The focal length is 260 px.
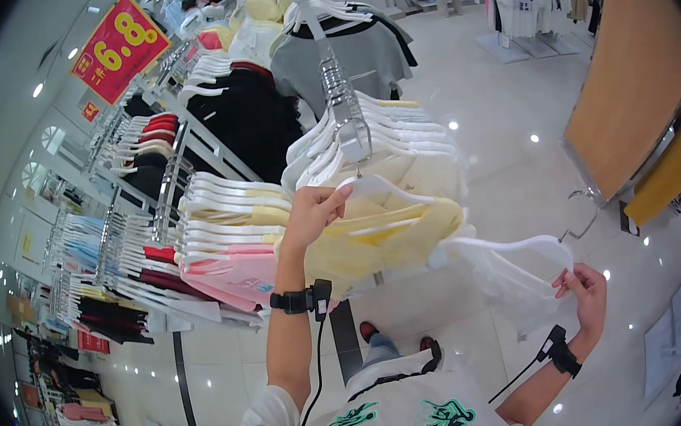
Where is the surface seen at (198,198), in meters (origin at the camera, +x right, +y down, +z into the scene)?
(-0.363, -0.037, 0.585)

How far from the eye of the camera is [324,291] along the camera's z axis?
0.406 m

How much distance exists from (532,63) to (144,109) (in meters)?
3.541

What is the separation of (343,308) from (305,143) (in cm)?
108.4

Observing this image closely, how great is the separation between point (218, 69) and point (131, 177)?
1.726ft

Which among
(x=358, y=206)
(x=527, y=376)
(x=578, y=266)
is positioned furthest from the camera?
(x=358, y=206)

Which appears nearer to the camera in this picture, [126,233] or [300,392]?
[300,392]

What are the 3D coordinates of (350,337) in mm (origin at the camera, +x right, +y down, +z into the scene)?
(55, 709, 1335)

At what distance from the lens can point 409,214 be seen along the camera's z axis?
45.8 centimetres

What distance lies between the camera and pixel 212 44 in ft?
4.616

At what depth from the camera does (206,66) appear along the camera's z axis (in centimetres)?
68.6

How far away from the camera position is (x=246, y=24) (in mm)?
1208

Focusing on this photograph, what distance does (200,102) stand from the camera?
0.704 metres

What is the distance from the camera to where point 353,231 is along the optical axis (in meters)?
0.493

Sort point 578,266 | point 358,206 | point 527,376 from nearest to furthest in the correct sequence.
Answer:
point 578,266 → point 527,376 → point 358,206

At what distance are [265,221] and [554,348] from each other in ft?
2.243

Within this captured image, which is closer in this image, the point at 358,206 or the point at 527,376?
the point at 527,376

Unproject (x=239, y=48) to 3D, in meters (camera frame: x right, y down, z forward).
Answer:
(-0.642, -1.039, 1.281)

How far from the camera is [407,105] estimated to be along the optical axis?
0.564 metres

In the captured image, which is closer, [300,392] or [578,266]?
[578,266]

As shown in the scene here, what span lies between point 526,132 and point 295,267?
3.263 metres

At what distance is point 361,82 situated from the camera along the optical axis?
76.2cm

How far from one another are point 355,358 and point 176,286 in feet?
3.434
